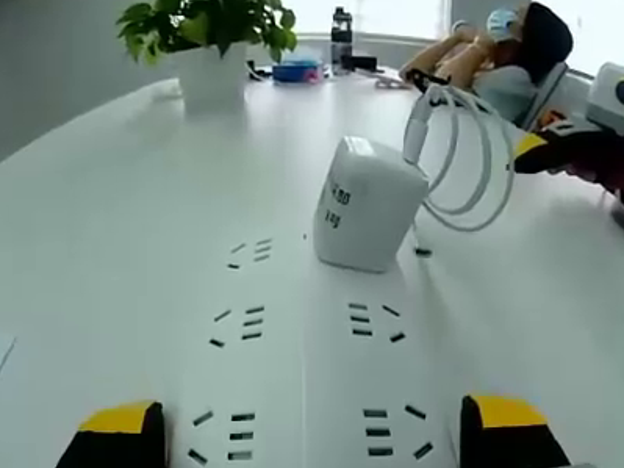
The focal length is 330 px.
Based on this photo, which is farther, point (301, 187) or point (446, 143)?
point (446, 143)

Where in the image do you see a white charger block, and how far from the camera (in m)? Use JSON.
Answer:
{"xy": [362, 205], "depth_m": 0.132}

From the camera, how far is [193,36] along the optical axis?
1.502 ft

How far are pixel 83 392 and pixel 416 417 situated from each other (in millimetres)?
143

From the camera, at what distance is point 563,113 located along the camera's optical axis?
0.551m

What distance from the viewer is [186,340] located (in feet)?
0.480

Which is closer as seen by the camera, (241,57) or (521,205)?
(521,205)

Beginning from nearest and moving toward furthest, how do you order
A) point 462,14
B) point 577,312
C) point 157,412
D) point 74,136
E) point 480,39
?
point 157,412
point 577,312
point 74,136
point 480,39
point 462,14

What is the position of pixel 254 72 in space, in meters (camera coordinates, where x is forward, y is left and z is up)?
(0.920, 0.174, 0.495)

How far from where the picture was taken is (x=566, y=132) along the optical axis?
0.715 feet

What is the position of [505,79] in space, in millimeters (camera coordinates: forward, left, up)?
(623, -456, 370)

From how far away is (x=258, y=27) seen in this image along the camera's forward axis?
1.764 feet

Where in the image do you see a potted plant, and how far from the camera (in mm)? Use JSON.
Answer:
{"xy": [205, 7], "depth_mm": 463}

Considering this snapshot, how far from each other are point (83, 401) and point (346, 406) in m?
0.120

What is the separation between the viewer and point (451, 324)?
0.152 m

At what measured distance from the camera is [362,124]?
451 mm

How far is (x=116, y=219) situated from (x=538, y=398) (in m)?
0.311

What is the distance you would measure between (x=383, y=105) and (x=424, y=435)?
58.1cm

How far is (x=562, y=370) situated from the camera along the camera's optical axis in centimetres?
12.0

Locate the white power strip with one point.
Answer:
[307, 327]

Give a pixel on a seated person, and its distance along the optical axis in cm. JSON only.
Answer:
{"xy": [502, 54], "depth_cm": 68.0}

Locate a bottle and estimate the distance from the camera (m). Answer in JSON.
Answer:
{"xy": [337, 38], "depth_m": 0.962}
